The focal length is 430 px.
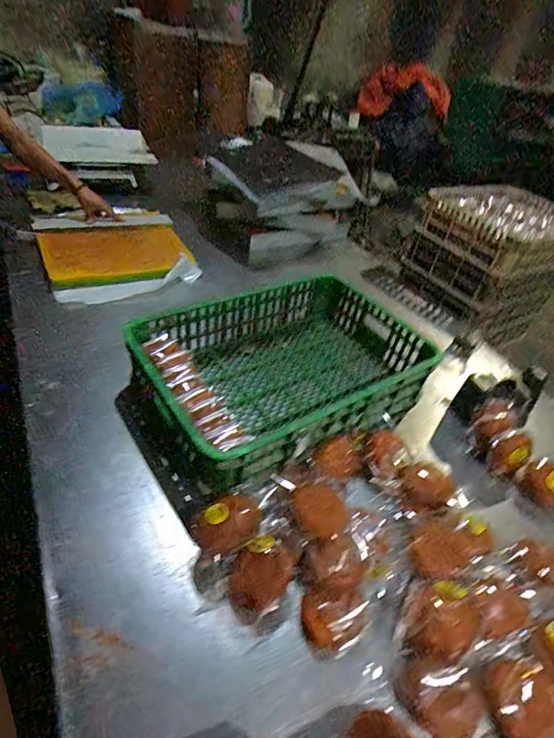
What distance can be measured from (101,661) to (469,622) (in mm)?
512

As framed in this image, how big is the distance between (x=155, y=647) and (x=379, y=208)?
1.59m

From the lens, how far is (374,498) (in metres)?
0.81

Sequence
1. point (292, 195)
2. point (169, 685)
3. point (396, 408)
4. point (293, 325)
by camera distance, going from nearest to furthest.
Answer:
point (169, 685), point (396, 408), point (293, 325), point (292, 195)

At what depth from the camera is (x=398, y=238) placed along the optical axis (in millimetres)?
1635

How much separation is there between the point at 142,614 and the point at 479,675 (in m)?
0.49

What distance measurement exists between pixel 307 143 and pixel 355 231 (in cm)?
36.8

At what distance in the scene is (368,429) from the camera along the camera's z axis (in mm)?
935

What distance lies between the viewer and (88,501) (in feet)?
2.53

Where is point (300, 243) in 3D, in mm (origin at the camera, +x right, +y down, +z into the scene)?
(87, -469, 1615)

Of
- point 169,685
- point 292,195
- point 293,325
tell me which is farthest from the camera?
point 292,195

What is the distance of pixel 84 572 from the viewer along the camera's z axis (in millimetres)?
679

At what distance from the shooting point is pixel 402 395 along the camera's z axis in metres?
0.96

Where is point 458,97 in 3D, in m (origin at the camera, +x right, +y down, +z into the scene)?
(0.664, -0.995, 1.578)

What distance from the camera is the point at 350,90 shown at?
57.51 inches

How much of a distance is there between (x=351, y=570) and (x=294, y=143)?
4.161ft

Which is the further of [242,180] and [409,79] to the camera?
[409,79]

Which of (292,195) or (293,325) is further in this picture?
(292,195)

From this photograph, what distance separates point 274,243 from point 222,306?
61.9 cm

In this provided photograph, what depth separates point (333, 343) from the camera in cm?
116.7

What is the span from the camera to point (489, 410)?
3.096 ft

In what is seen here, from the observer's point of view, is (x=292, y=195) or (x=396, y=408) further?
(x=292, y=195)

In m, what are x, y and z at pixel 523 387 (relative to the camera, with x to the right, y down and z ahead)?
(0.592, 0.045, 1.035)
